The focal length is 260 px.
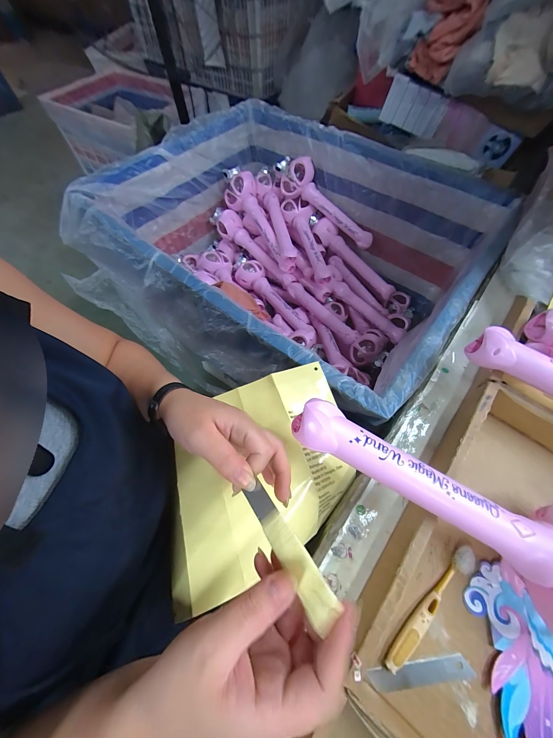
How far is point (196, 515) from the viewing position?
28.9 cm

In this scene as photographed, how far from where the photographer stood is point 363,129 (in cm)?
69.7

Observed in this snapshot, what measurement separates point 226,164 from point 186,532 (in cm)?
91.9

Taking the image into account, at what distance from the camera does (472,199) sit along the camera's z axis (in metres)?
0.604

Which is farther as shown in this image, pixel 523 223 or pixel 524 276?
pixel 523 223

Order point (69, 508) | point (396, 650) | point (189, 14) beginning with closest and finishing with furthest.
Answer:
point (69, 508)
point (396, 650)
point (189, 14)

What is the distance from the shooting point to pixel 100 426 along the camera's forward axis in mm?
233

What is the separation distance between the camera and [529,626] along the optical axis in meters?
0.257

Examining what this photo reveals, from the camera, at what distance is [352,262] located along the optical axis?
0.861 meters

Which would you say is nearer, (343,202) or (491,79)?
(491,79)

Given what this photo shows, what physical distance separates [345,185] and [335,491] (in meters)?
0.808

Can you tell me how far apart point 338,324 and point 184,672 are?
28.95 inches

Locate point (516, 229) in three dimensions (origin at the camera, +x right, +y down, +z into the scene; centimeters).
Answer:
(41.4, -24.1, 45.5)

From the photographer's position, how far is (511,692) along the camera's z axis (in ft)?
0.780

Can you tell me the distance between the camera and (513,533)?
23.1cm

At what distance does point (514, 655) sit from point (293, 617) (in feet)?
0.814

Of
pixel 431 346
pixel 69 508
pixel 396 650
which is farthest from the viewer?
pixel 431 346

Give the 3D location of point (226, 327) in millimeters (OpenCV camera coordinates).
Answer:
(-82, -69, 434)

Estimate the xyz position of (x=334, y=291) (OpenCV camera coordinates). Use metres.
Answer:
(0.183, -0.244, 0.835)

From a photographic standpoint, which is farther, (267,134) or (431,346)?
(267,134)

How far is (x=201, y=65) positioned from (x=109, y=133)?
58.3 cm

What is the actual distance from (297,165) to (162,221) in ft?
1.362

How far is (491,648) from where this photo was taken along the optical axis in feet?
0.833
